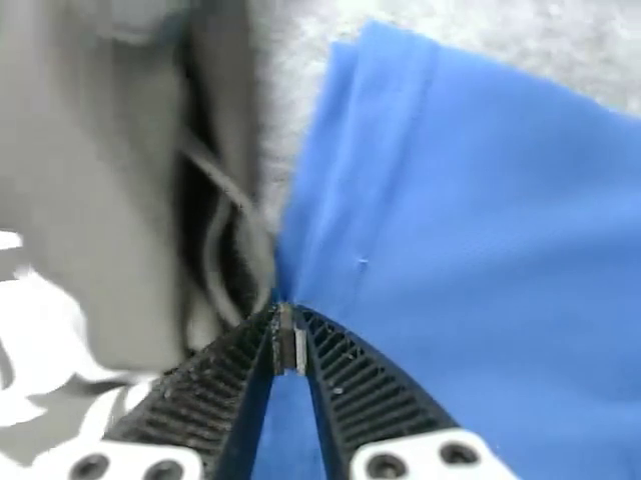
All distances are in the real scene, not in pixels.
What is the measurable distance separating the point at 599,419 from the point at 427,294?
0.06 metres

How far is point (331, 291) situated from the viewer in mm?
131

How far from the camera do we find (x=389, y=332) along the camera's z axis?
12.9 centimetres

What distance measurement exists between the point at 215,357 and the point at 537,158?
0.328 feet

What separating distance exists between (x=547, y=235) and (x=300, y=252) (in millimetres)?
68

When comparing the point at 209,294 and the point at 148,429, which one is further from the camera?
the point at 209,294

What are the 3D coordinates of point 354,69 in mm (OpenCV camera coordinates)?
(13, -48, 133)

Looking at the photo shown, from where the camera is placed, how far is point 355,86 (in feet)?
0.44

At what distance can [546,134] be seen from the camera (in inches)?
5.00

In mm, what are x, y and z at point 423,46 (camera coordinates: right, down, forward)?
(32, -54, 131)

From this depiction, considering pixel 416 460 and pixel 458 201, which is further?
pixel 458 201

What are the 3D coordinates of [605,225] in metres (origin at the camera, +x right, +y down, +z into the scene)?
(0.080, -0.003, 0.125)

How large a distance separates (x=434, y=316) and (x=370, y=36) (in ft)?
0.27

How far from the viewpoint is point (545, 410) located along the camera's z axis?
0.13 m

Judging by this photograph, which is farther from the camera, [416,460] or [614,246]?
[614,246]

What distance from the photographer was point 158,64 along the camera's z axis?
0.325 feet

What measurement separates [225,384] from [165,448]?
2.0 cm

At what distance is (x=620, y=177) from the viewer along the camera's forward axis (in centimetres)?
12.8

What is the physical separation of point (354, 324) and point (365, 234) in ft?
0.09

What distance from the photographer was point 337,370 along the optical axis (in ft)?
0.32

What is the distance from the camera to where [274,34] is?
132 mm
